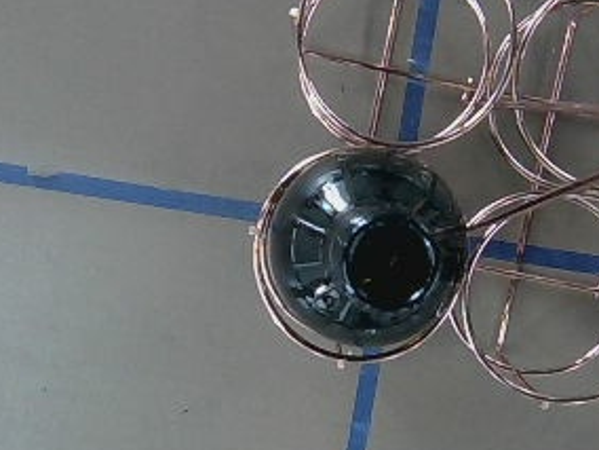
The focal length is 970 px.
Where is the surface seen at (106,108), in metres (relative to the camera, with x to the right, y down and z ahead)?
(-0.098, -0.058, 0.505)

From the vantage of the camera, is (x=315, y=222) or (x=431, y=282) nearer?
(x=431, y=282)

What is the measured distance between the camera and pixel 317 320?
0.345 metres

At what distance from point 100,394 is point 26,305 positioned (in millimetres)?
60

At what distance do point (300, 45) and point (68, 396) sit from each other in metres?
0.219

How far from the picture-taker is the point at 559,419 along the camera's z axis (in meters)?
0.505

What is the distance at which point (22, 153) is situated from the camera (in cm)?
50.8

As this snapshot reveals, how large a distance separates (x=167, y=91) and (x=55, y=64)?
0.189 ft

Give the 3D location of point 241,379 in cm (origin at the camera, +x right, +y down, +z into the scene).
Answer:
(-3.1, 8.1, 51.0)

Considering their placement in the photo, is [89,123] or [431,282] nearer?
[431,282]

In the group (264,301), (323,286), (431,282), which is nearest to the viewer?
(431,282)

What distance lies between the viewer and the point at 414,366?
50.7 cm

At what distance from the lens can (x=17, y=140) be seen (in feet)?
1.665

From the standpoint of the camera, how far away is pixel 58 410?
514 mm

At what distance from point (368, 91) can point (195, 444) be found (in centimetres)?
20.5

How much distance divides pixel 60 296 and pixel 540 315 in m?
0.251

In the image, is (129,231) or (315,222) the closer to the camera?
(315,222)

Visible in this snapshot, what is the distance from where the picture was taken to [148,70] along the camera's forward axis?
504 millimetres

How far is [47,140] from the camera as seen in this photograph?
50.7cm

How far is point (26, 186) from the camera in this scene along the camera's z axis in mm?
509

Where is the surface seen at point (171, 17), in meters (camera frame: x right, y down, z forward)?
(-0.064, -0.103, 0.502)

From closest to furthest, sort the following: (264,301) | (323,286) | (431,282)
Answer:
(431,282), (323,286), (264,301)

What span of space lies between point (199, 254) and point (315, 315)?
0.569 ft
